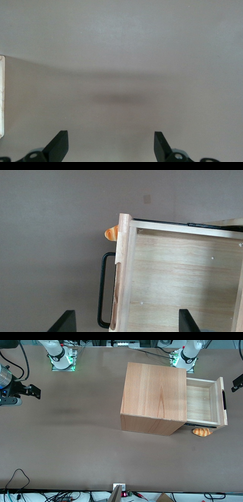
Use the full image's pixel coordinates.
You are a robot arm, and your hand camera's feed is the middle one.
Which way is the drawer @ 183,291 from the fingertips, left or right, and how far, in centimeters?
12.0 cm to the right
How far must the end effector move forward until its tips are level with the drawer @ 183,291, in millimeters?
246 mm
